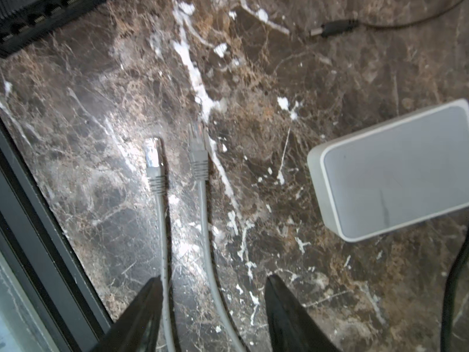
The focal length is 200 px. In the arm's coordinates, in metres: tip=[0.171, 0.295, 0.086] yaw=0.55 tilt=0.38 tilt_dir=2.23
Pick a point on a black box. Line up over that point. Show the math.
Black box: pixel (15, 21)
Where the gripper would land: (216, 228)
Error right in the image ≈ -0.145 m
Error up in the image ≈ 0.150 m
Image right, in the arm's axes = (cos(yaw), sin(yaw)) = (cos(0.55), sin(0.55)) = (0.853, 0.523)
Image up, in the arm's axes = (-sin(yaw), cos(yaw)) = (-0.523, 0.853)
Move = error right · image right + error up · image up = -0.145 · (0.853, 0.523) + 0.150 · (-0.523, 0.853) = (-0.202, 0.052) m
Target = tip + move = (0.171, 0.295) + (-0.202, 0.052) = (-0.031, 0.347) m
Length of the move = √((-0.202)² + 0.052²) = 0.209 m
Lined up to begin with (within 0.02 m)? 0.209 ≥ 0.02, so no
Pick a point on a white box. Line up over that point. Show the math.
White box: pixel (399, 170)
Where the gripper would land: (216, 228)
Error right in the image ≈ 0.129 m
Error up in the image ≈ 0.049 m
Image right, in the arm's axes = (cos(yaw), sin(yaw)) = (cos(0.55), sin(0.55)) = (0.853, 0.523)
Image up, in the arm's axes = (-sin(yaw), cos(yaw)) = (-0.523, 0.853)
Move = error right · image right + error up · image up = 0.129 · (0.853, 0.523) + 0.049 · (-0.523, 0.853) = (0.084, 0.109) m
Target = tip + move = (0.171, 0.295) + (0.084, 0.109) = (0.255, 0.404) m
Length of the move = √(0.084² + 0.109²) = 0.138 m
Lined up to begin with (within 0.02 m)? 0.138 ≥ 0.02, so no
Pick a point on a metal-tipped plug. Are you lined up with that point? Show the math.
Metal-tipped plug: pixel (153, 155)
Where the gripper would land: (216, 228)
Error right in the image ≈ -0.051 m
Error up in the image ≈ 0.059 m
Image right, in the arm's axes = (cos(yaw), sin(yaw)) = (cos(0.55), sin(0.55)) = (0.853, 0.523)
Image up, in the arm's axes = (-sin(yaw), cos(yaw)) = (-0.523, 0.853)
Move = error right · image right + error up · image up = -0.051 · (0.853, 0.523) + 0.059 · (-0.523, 0.853) = (-0.074, 0.024) m
Target = tip + move = (0.171, 0.295) + (-0.074, 0.024) = (0.097, 0.319) m
Length of the move = √((-0.074)² + 0.024²) = 0.078 m
Lined up (within 0.02 m)? 0.078 ≥ 0.02, so no
